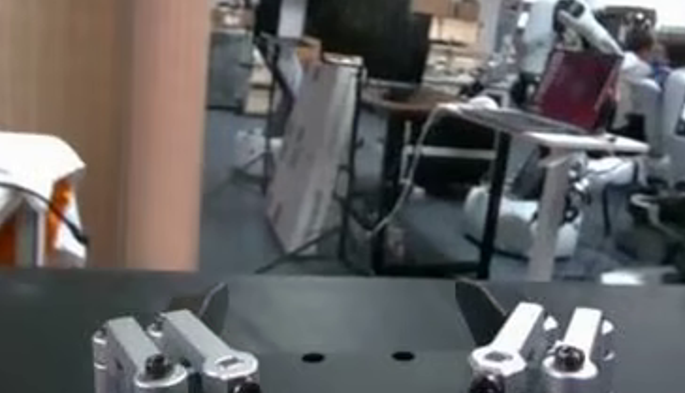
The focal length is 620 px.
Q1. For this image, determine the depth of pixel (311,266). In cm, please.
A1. About 268 cm

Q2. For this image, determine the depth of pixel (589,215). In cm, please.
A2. About 394 cm

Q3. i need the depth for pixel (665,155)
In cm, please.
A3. About 202 cm

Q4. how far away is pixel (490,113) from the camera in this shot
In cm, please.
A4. About 200 cm

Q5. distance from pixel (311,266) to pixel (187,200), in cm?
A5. About 122 cm

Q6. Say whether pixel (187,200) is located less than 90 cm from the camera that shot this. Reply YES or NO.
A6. NO

